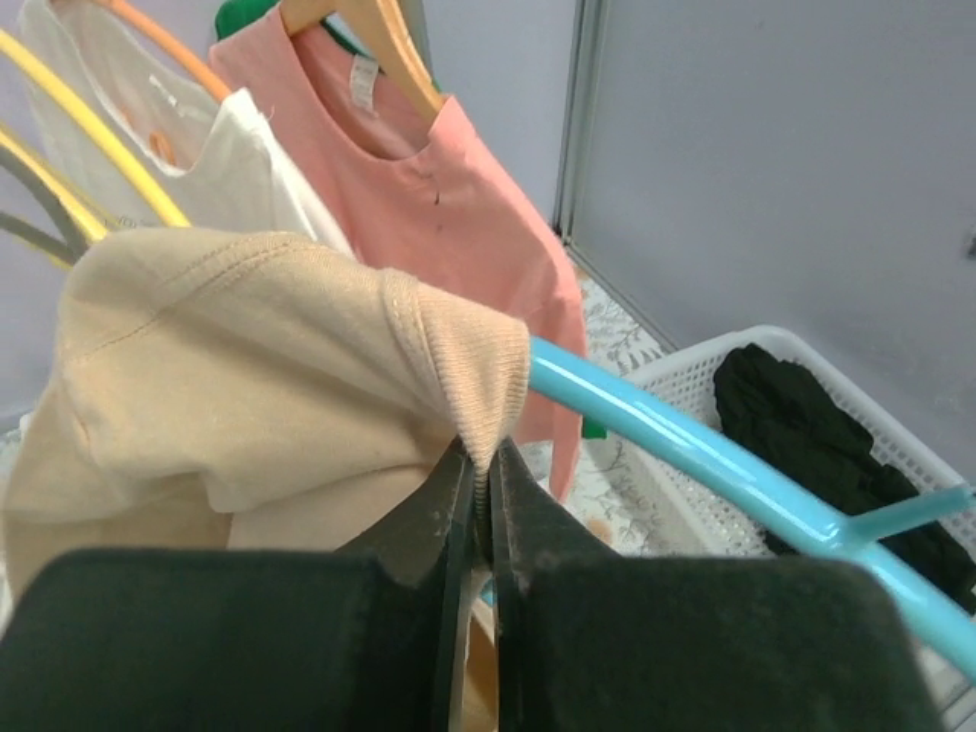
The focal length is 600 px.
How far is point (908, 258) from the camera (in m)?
0.55
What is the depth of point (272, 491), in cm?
15.2
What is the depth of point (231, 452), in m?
0.14
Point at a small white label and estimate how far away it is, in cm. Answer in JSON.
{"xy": [363, 72], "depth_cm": 43.3}
